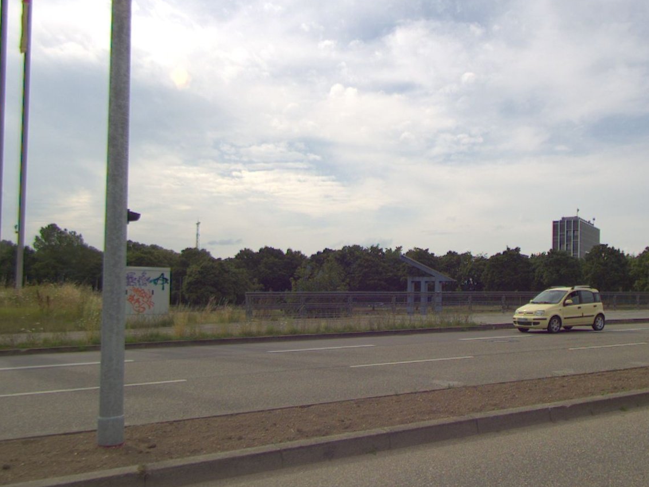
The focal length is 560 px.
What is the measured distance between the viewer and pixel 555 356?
10.6 m

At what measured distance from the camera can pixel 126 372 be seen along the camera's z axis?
9.72 meters

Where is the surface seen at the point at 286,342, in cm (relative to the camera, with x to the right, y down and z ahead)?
(-100, 260, 1534)

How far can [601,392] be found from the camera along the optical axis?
245 inches

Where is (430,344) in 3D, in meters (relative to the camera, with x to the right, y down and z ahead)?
(2.61, 2.38, 13.54)

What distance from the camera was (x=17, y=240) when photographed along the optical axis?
2987cm

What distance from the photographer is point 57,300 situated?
73.2 ft

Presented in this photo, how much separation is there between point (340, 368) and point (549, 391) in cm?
417

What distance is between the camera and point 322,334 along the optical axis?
1797 cm

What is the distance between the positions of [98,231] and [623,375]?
6.56 meters

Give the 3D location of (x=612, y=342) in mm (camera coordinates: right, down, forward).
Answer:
(7001, 2303, 13074)

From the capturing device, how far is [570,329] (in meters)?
17.6

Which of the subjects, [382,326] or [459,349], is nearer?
[459,349]

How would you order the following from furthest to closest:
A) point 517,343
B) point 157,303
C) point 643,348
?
point 157,303 > point 517,343 > point 643,348

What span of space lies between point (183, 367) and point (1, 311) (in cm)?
1296

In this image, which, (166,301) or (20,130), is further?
(20,130)

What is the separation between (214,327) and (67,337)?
3911mm

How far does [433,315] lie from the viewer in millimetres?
20487

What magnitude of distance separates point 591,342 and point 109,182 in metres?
12.2

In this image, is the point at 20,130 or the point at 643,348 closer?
the point at 643,348

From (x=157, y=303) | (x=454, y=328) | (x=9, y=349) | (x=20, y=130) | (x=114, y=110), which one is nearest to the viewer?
(x=114, y=110)

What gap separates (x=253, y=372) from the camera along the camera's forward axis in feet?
31.0

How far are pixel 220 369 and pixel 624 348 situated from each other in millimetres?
8522
